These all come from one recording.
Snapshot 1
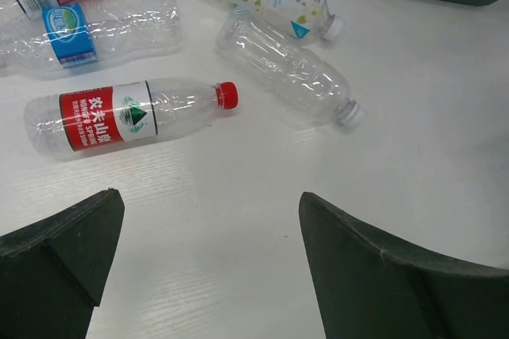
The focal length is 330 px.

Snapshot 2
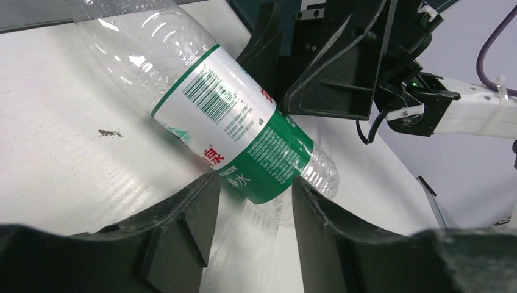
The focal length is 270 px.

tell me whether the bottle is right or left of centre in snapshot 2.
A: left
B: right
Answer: A
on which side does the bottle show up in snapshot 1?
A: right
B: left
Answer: B
